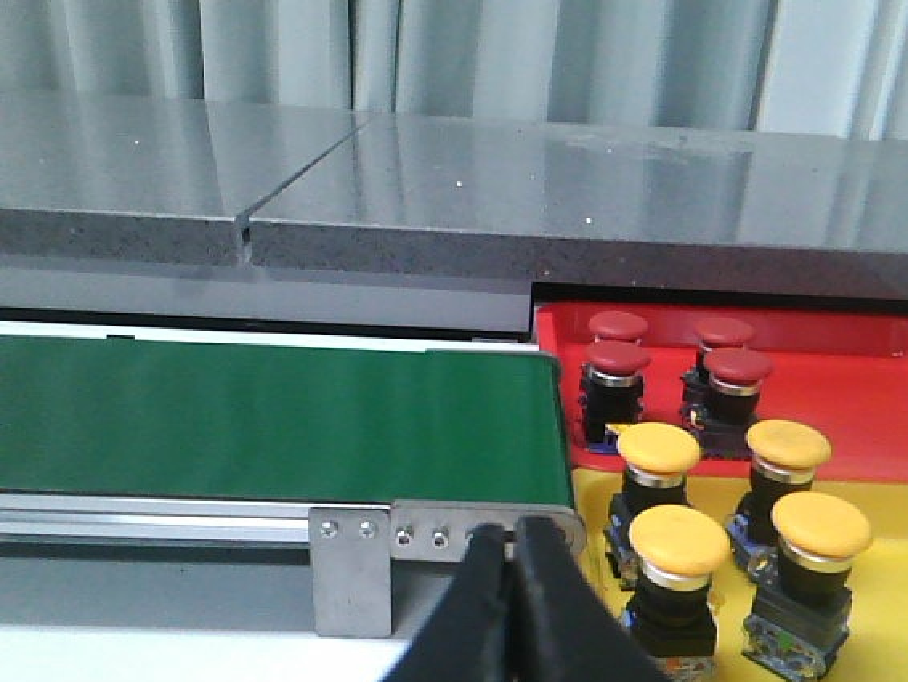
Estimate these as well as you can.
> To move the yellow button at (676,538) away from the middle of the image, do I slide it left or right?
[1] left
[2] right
[2]
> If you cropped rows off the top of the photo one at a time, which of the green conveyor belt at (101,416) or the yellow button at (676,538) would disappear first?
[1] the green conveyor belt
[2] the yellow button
[1]
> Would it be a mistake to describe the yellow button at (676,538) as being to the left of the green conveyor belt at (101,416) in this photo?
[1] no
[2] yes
[2]
